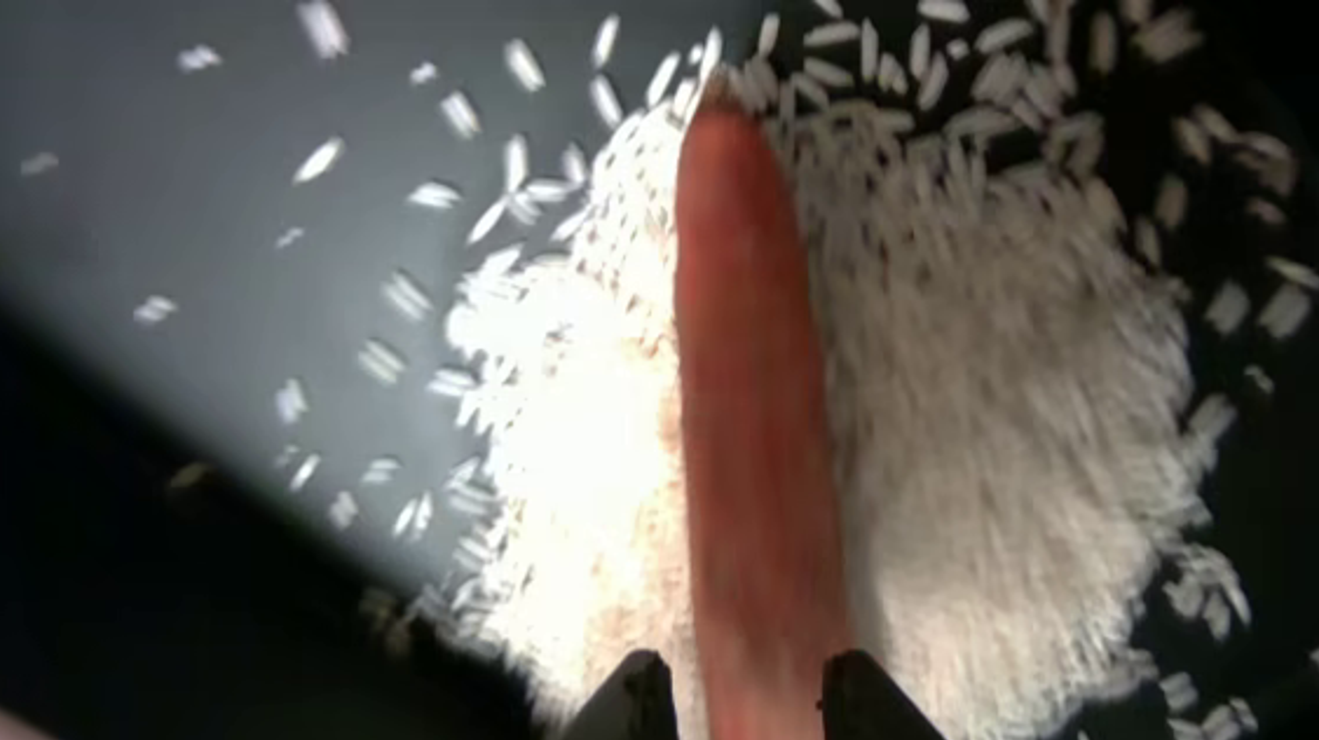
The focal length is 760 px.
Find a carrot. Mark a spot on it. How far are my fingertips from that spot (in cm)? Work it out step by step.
Where the fingertips would meet: pixel (731, 692), depth ~ 9.5 cm
Carrot: pixel (762, 499), depth ~ 10.2 cm
Forward = object depth - fingertip depth = 10.2 - 9.5 = 0.7 cm
Right of the fingertips ~ 0.4 cm
Down from the fingertips ~ -2.3 cm
Total distance = sqrt(forward**2 + right**2 + down**2) = sqrt(0.7**2 + 0.4**2 + (-2.3)**2) = 2.4 cm
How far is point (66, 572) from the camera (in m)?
0.12
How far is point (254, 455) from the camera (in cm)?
13.0
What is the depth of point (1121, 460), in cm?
12.1
